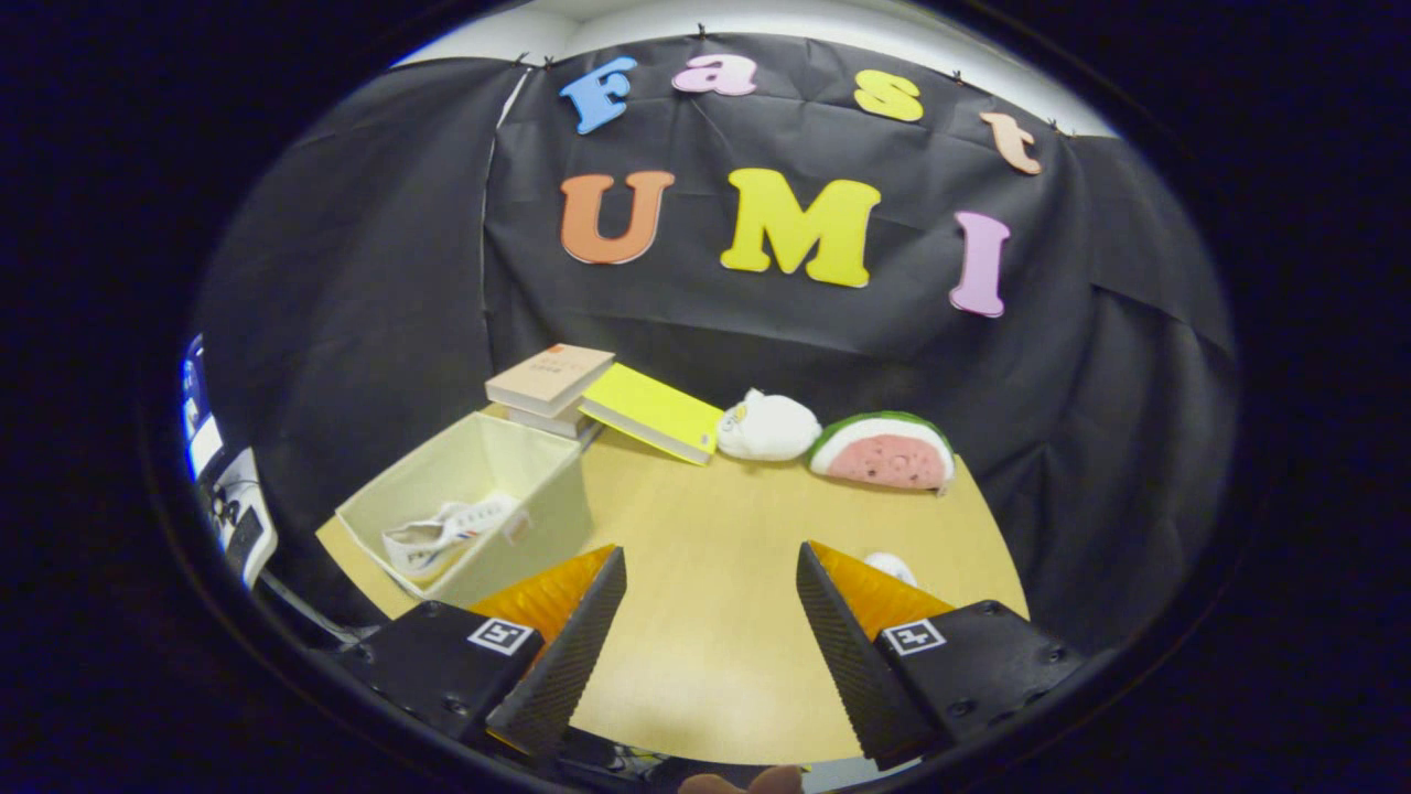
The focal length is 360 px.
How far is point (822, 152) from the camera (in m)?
0.604
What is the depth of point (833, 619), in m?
0.092
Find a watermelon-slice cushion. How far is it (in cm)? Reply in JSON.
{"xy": [885, 450], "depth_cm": 59.5}
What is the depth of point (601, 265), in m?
0.841
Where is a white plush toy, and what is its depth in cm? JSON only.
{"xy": [768, 426], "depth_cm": 64.2}
